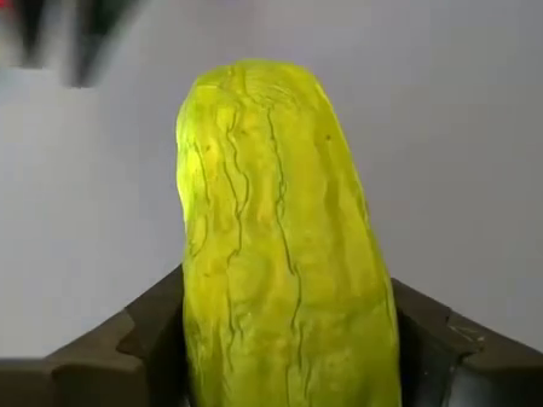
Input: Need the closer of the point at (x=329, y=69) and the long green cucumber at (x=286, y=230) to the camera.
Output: the long green cucumber at (x=286, y=230)
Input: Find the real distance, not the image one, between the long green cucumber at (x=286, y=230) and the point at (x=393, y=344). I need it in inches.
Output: 1.1 inches
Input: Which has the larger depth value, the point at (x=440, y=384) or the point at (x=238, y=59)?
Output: the point at (x=238, y=59)
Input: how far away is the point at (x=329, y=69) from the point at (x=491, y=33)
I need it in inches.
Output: 4.1 inches
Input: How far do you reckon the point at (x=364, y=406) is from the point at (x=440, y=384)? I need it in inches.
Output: 0.5 inches
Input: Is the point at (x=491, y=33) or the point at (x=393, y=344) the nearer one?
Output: the point at (x=393, y=344)
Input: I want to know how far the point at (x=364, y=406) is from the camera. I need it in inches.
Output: 2.6 inches
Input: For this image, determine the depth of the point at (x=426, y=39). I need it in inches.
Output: 11.0 inches
